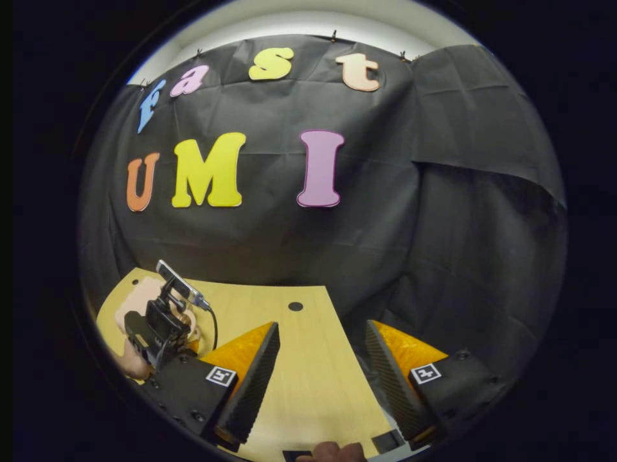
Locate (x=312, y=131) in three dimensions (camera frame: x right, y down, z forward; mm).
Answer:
(13, -451, 759)

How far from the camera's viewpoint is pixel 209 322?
59.9 centimetres

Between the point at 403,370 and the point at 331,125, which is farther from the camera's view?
the point at 331,125

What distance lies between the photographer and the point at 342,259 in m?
0.900

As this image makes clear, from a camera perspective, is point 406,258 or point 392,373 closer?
point 392,373

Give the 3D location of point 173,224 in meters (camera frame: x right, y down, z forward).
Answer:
(-0.607, -0.047, 0.810)

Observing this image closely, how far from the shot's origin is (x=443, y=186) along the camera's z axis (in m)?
0.741

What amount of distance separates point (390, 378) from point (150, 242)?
1.102 meters

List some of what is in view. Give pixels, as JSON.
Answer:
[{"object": "suitcase", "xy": [139, 296]}]

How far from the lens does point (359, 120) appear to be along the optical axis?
2.501 feet

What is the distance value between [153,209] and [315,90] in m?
0.927

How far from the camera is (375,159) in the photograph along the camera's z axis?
0.819 metres

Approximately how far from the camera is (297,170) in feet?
2.605

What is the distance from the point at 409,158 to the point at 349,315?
0.912 m

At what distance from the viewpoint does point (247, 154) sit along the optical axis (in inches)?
30.38

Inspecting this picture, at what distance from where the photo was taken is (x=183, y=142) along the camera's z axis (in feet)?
2.411

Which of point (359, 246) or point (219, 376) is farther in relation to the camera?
point (359, 246)

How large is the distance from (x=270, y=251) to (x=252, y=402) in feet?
2.687
